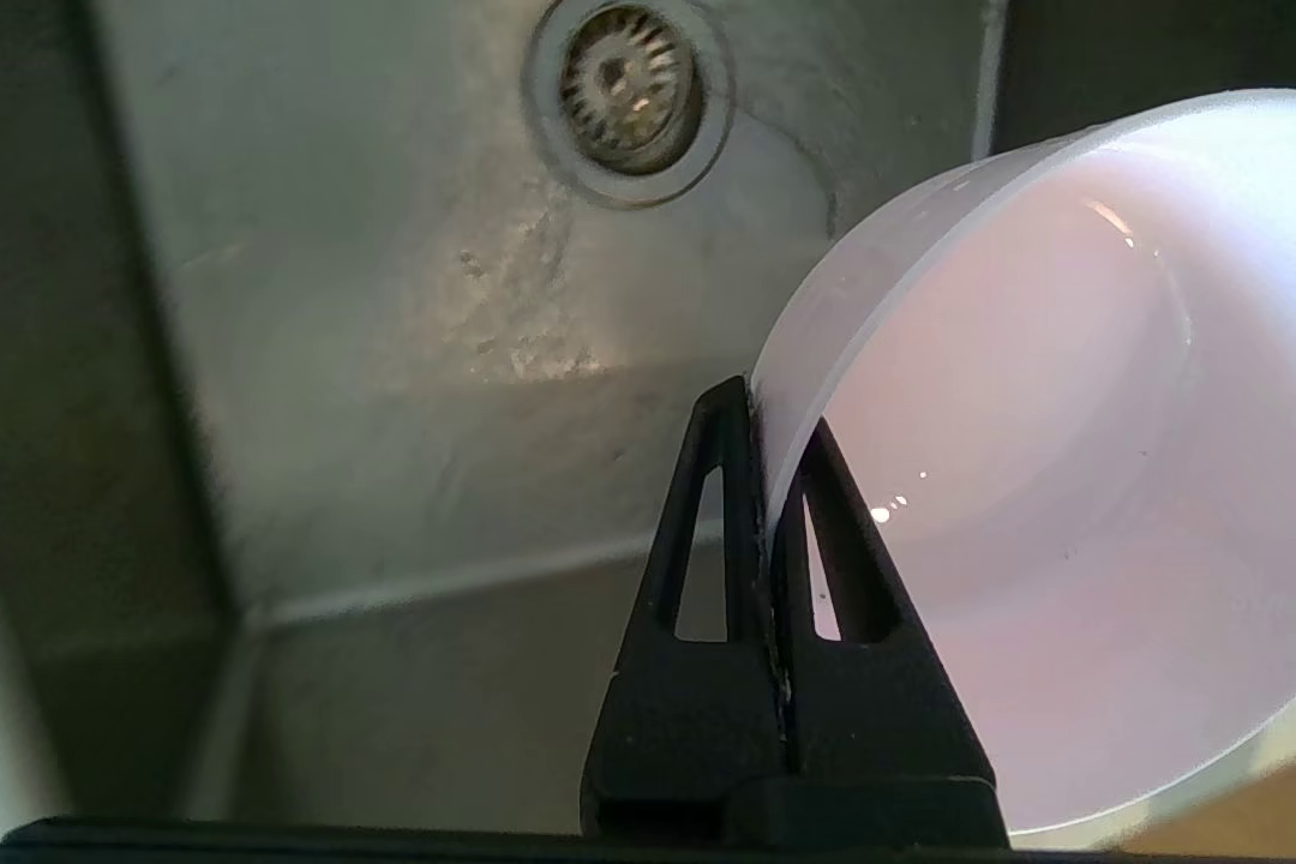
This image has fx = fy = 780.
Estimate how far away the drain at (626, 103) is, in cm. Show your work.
Real span ≈ 11.5 cm
Edge pixels: (526, 103), (731, 103)
Span in the image = 731 - 526 = 205 px
Distance = focal length * real span / span in the image = 780 * 11.5 / 205 = 43.8 cm
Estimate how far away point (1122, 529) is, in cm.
18.2
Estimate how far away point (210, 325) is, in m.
0.369
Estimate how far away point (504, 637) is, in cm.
43.3
